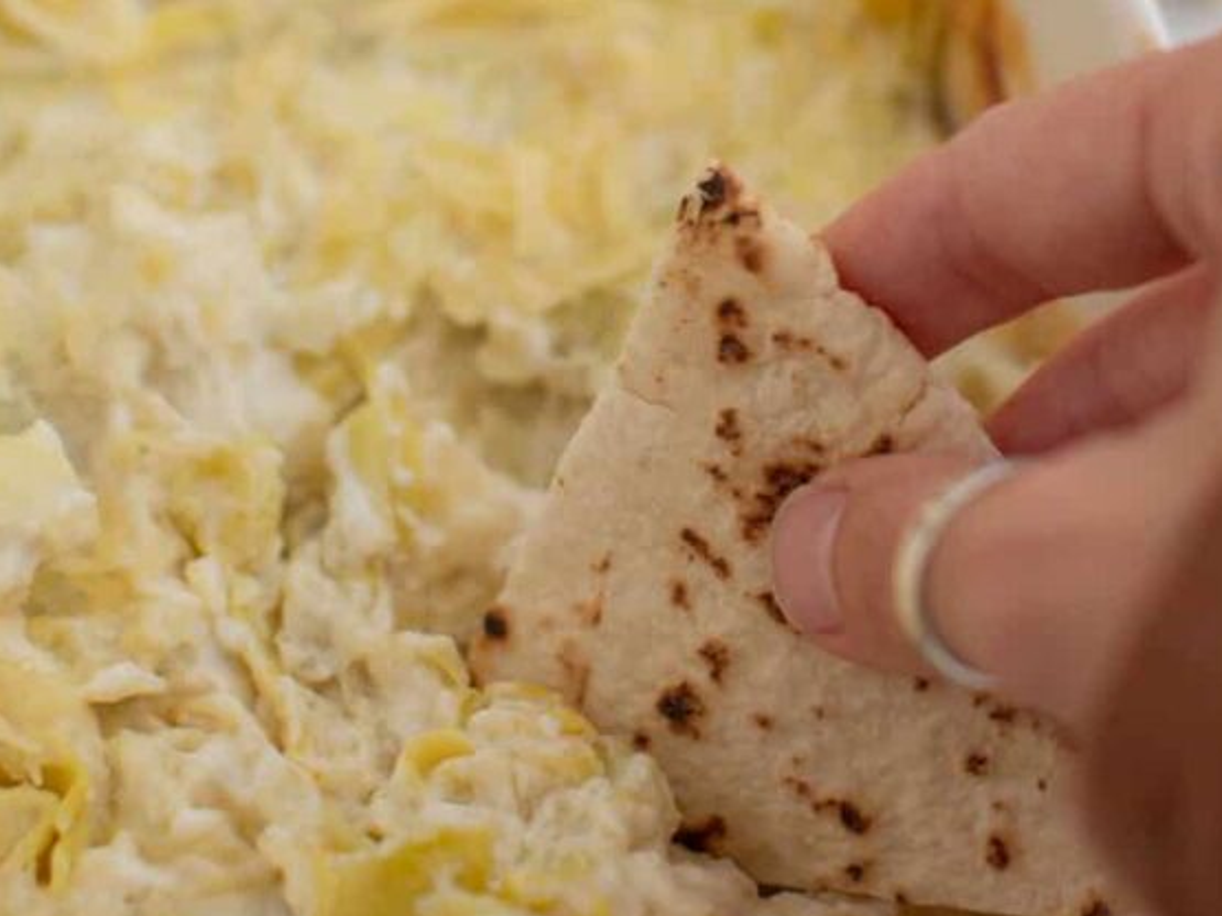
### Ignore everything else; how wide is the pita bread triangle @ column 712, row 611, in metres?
0.082 metres

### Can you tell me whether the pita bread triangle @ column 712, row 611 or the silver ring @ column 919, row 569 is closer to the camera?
the silver ring

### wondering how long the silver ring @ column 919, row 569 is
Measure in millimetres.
19 millimetres

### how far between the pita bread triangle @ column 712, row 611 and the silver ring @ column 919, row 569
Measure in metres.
0.070 metres

